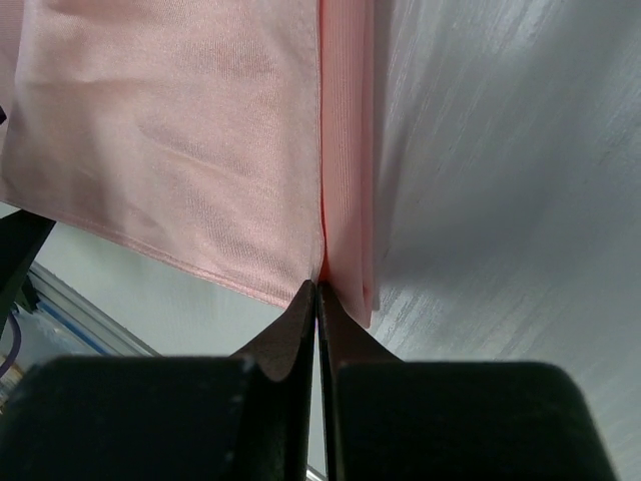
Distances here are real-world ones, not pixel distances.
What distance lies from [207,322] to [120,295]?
0.288 ft

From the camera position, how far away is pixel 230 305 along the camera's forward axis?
7.68 inches

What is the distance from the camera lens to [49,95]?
176 mm

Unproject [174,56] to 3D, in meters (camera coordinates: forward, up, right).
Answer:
(0.130, 0.061, -0.049)

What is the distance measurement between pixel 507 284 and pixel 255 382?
9.4 centimetres

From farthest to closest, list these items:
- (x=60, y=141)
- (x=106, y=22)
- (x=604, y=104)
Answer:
(x=60, y=141) > (x=106, y=22) > (x=604, y=104)

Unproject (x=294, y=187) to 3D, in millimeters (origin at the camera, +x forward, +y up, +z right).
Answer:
(128, 17, -9)

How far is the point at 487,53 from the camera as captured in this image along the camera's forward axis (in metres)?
0.084

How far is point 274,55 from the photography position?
0.111 metres

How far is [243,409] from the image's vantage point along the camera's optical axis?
3.4 centimetres

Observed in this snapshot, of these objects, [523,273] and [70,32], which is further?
[70,32]

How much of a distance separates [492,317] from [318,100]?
0.082 meters

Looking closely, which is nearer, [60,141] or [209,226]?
[209,226]

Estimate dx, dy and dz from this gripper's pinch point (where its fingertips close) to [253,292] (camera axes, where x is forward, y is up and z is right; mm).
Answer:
(15, -4, -26)

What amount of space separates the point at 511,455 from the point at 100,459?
3.0 cm

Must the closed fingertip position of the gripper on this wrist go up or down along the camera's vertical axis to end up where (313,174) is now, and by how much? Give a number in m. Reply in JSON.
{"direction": "up", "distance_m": 0.038}

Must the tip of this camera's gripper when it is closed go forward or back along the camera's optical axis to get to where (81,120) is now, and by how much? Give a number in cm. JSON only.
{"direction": "forward", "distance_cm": 2.5}

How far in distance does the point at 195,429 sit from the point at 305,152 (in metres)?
0.099

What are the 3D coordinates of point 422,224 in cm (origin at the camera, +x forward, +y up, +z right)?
(11.5, 0.4, 2.9)

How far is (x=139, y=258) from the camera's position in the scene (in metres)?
0.221

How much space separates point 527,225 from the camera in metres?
0.099

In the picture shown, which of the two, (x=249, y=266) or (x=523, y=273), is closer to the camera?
(x=523, y=273)

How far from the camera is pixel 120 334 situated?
0.307 metres

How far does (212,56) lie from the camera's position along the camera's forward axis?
12.3 cm

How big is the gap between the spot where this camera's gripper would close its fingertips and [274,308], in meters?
0.032

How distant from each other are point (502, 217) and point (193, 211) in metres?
0.116

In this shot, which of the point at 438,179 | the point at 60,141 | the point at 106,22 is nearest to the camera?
the point at 438,179
